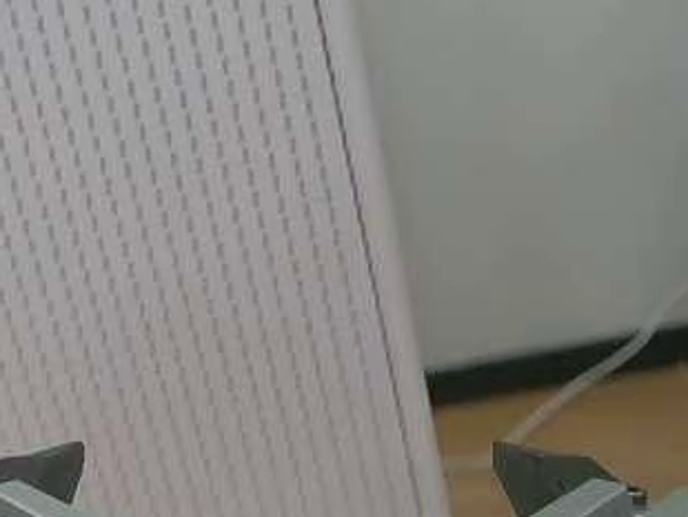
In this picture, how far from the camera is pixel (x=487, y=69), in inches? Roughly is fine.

45 in

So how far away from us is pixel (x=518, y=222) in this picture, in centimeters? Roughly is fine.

120 cm

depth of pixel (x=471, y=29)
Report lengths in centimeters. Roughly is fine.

113 cm

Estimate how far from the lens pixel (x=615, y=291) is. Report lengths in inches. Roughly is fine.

48 in

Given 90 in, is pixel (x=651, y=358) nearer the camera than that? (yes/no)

yes

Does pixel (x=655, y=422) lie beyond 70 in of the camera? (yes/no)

no

